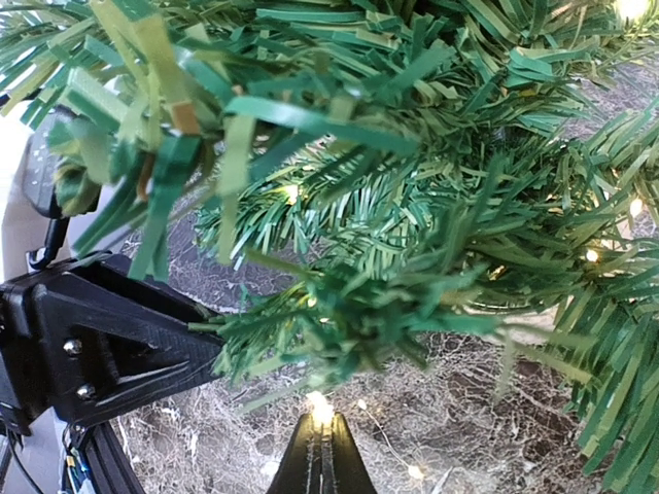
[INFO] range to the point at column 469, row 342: 18.5 cm
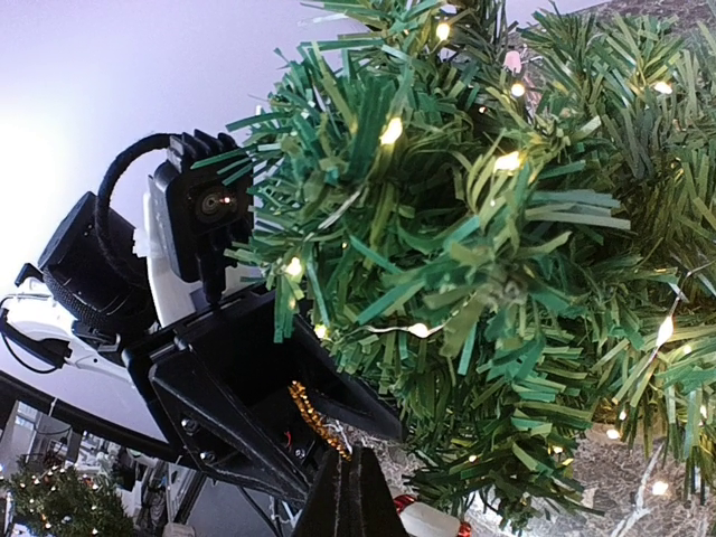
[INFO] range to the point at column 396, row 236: 7.9 cm
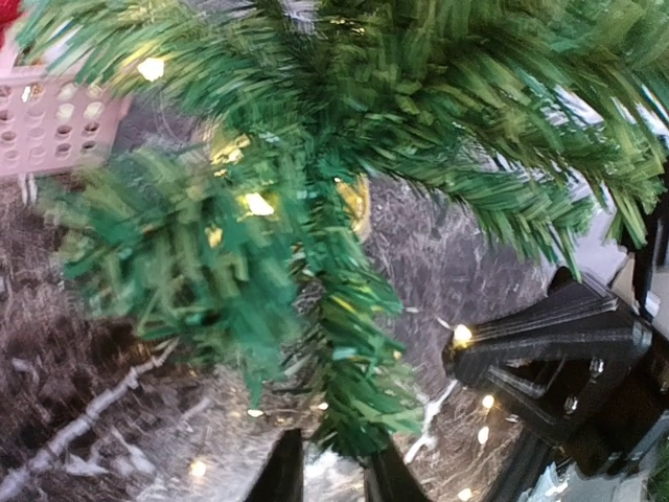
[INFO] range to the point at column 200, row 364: 17.6 cm
